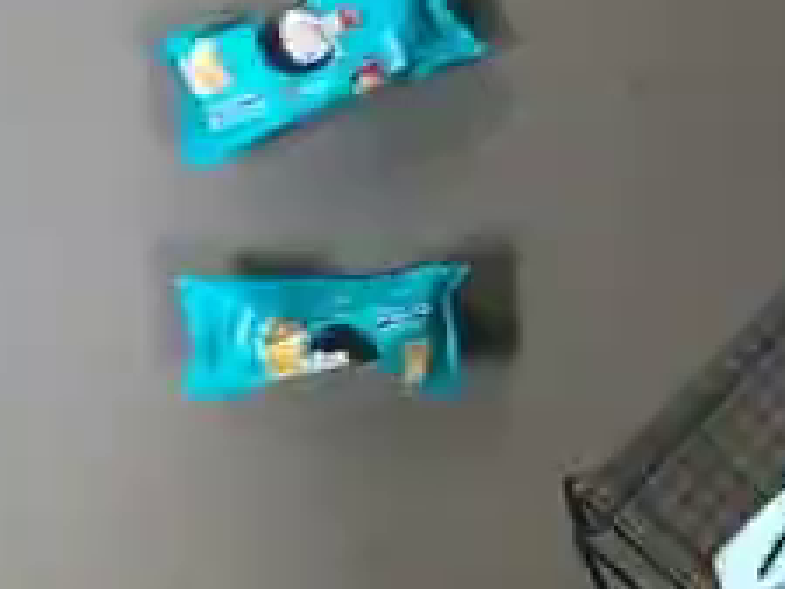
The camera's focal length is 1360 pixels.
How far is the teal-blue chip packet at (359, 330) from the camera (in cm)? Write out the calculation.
Real size ≈ 11.4 cm
Endpoints: (187, 333), (459, 329)
Size in pixels = √((459 − 187)² + (333 − 329)²) = 272 px
Distance from the camera = focal length × real size / size in pixels = 1360 × 11.4 / 272 = 57.0 cm
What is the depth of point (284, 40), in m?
0.55
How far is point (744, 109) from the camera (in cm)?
58.4
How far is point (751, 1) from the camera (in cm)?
57.8
